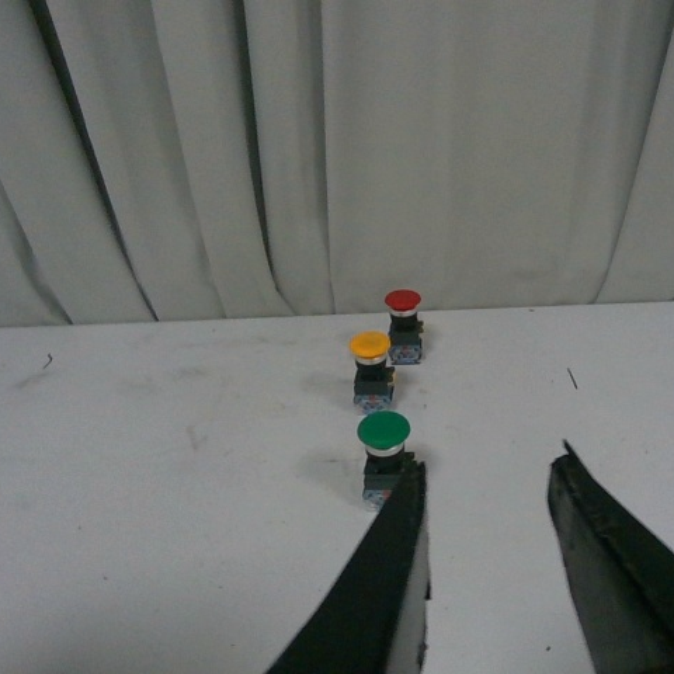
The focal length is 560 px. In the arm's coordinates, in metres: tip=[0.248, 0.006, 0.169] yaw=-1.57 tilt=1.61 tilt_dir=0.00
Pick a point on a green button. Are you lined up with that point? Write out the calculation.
Green button: at (384, 428)
Going straight down, the gripper lands: below the picture
Gap right in the picture: about -0.039 m
Gap up in the picture: about 0.248 m
Picture right, in the arm's axes = (cos(yaw), sin(yaw)) = (cos(-1.57), sin(-1.57)) = (0.001, -1.000)
Picture up, in the arm's axes = (-sin(yaw), cos(yaw)) = (1.000, 0.001)
Move = gap right * picture right + gap up * picture up = -0.039 * (0.001, -1.000) + 0.248 * (1.000, 0.001) = (0.248, 0.039) m
Target = tip + move = (0.248, 0.006) + (0.248, 0.039) = (0.496, 0.045) m
Length of the move = sqrt(0.248^2 + 0.039^2) = 0.251 m
Lined up (within 0.02 m)? 0.251 >= 0.02, so no
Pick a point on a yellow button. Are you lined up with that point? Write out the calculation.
Yellow button: at (368, 344)
Going straight down, the gripper lands: below the picture
Gap right in the picture: about -0.060 m
Gap up in the picture: about 0.373 m
Picture right, in the arm's axes = (cos(yaw), sin(yaw)) = (cos(-1.57), sin(-1.57)) = (0.001, -1.000)
Picture up, in the arm's axes = (-sin(yaw), cos(yaw)) = (1.000, 0.001)
Move = gap right * picture right + gap up * picture up = -0.060 * (0.001, -1.000) + 0.373 * (1.000, 0.001) = (0.373, 0.060) m
Target = tip + move = (0.248, 0.006) + (0.373, 0.060) = (0.621, 0.066) m
Length of the move = sqrt(0.373^2 + 0.060^2) = 0.378 m
Lined up (within 0.02 m)? 0.378 >= 0.02, so no
